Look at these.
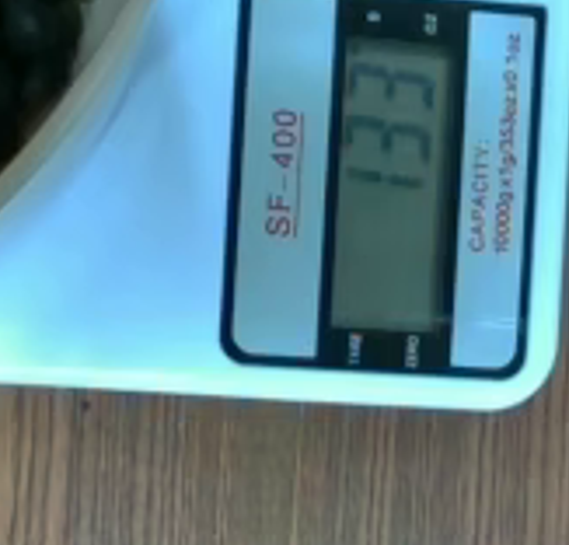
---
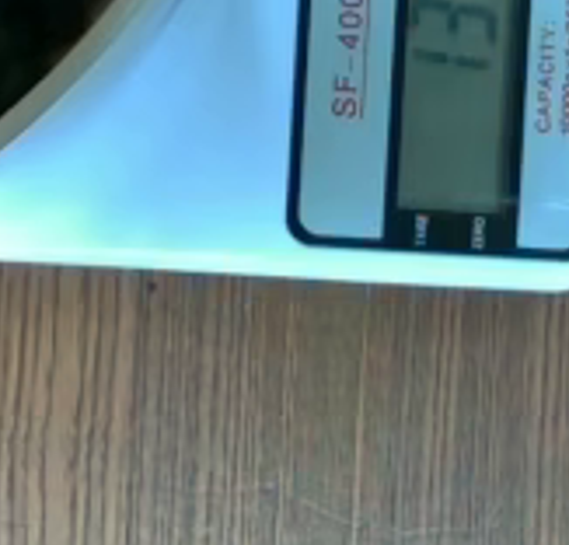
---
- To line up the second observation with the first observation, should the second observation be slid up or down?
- down
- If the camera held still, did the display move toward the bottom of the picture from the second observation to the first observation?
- yes
